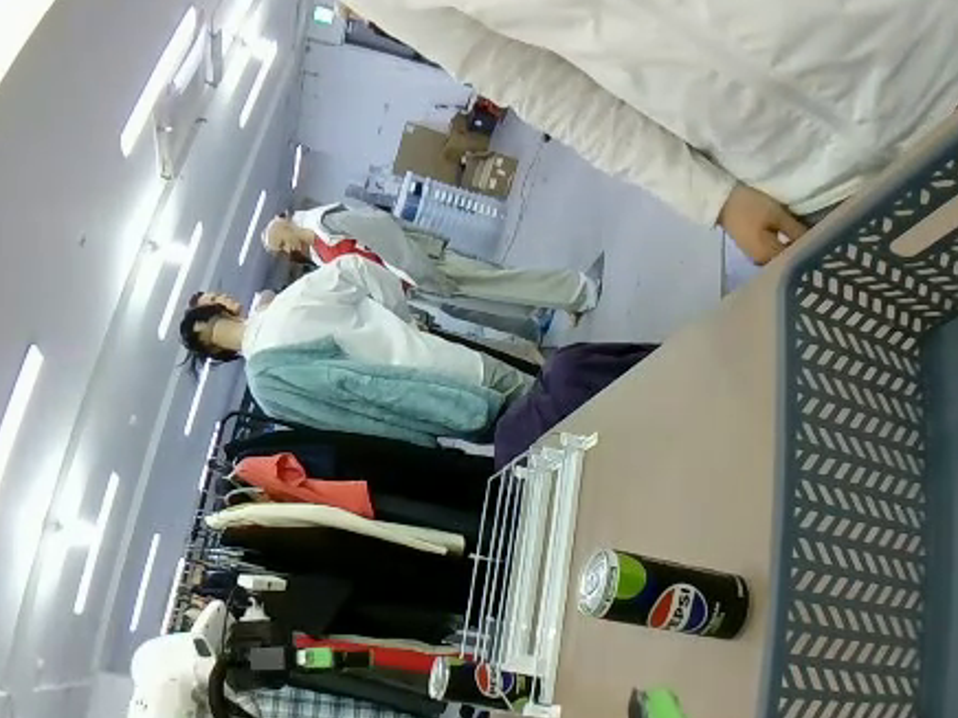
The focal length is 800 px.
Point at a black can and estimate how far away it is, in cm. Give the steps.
Location: (662, 591)
Endpoints: (657, 629), (670, 562)
Size in the image = sqrt((670 - 657)^2 + (629 - 562)^2) = 68 px
Real size ≈ 5.4 cm
Distance = focal length * real size / size in the image = 800 * 5.4 / 68 = 63.5 cm
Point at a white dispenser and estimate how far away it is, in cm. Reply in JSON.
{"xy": [528, 543], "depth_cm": 116.5}
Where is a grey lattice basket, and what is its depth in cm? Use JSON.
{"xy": [836, 565], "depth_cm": 42.0}
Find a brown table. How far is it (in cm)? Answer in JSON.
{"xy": [702, 455], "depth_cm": 75.4}
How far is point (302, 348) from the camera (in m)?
2.21
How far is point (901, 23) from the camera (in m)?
0.50
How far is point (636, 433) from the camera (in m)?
0.92
